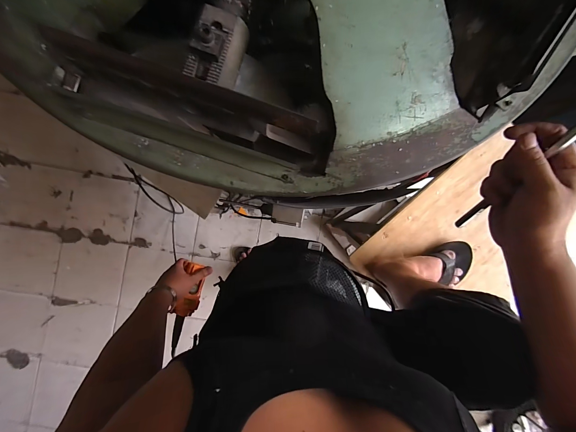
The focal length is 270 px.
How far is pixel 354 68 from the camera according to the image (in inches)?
16.01

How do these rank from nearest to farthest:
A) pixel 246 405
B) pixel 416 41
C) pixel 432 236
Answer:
1. pixel 246 405
2. pixel 416 41
3. pixel 432 236

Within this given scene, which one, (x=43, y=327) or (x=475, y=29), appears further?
(x=43, y=327)

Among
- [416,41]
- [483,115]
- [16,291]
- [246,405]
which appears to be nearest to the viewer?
[246,405]

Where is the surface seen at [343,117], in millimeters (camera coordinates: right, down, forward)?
(88, -156, 429)

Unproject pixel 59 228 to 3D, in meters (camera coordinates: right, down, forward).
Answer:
(-0.998, 0.054, 1.182)

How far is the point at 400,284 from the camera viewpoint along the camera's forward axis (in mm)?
564

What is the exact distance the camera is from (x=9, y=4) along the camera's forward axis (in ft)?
1.27

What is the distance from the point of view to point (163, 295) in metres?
0.54

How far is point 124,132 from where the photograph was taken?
16.20 inches

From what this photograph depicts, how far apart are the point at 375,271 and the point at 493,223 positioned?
40.5 centimetres

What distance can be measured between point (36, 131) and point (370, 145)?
1415mm

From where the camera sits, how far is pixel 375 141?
0.45 meters

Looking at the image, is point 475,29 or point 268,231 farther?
point 268,231

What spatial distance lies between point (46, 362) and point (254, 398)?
60.46 inches

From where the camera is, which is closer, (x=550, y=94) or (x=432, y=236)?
(x=432, y=236)

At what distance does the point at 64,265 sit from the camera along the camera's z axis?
1191mm

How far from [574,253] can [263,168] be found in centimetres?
263.5

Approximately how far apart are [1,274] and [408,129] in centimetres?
162.5

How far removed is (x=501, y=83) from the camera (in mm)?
416

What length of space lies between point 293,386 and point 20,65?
552 millimetres

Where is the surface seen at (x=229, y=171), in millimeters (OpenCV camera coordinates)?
(-94, -72, 434)

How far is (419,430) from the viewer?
185 mm
